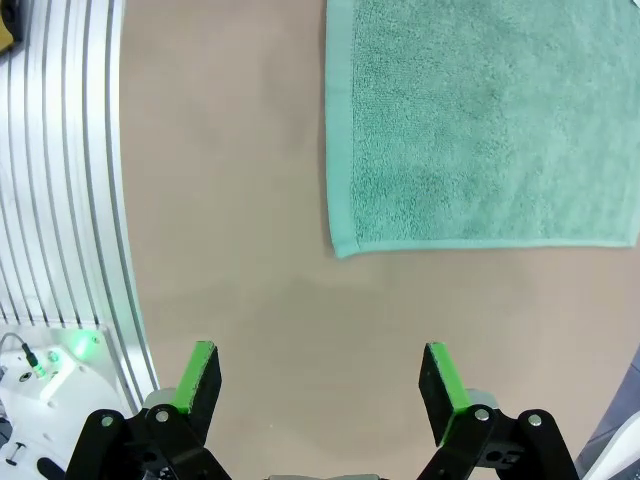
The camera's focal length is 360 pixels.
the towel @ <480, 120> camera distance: 224 mm
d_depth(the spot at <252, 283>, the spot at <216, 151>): 33 mm
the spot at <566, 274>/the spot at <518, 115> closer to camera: The spot at <518, 115>
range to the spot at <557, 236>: 262 mm
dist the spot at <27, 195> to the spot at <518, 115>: 509 mm
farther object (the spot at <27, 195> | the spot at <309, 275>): The spot at <27, 195>
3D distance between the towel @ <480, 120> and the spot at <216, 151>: 178 mm
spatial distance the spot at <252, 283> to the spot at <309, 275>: 40 mm
